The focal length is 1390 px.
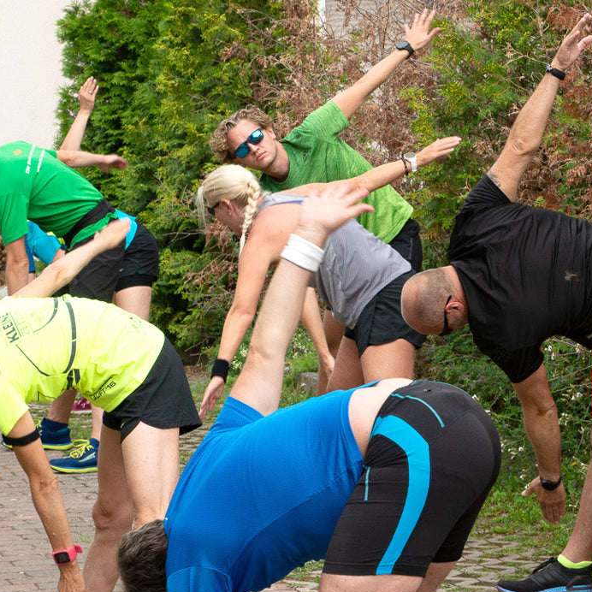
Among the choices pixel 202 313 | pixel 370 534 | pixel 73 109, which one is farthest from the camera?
pixel 73 109

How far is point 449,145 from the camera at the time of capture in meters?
5.86

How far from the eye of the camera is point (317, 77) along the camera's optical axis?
10.9 metres

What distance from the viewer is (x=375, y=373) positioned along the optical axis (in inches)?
231

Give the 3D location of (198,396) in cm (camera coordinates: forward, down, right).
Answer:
(1131, 81, -79)

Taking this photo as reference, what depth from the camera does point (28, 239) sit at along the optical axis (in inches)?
354

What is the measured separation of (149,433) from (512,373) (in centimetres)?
148

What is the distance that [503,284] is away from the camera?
17.3 ft

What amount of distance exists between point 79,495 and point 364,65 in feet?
13.9

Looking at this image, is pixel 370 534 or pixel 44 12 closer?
pixel 370 534

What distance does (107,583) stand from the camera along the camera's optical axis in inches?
212

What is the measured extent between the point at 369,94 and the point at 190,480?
3982 mm

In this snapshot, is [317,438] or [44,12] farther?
[44,12]

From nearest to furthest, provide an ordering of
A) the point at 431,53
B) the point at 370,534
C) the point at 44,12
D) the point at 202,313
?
the point at 370,534 → the point at 431,53 → the point at 202,313 → the point at 44,12

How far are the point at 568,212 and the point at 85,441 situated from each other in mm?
3742

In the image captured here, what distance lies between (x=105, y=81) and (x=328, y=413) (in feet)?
36.7

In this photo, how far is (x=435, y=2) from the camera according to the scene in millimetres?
10356

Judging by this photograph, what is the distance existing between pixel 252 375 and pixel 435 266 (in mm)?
5627

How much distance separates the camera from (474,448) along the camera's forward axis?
3230mm

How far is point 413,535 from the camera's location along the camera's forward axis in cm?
316

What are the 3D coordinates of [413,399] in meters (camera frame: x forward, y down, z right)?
(3.25, 0.24, 0.28)

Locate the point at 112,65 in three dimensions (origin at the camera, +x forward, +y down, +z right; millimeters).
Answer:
(14097, -2320, -1844)
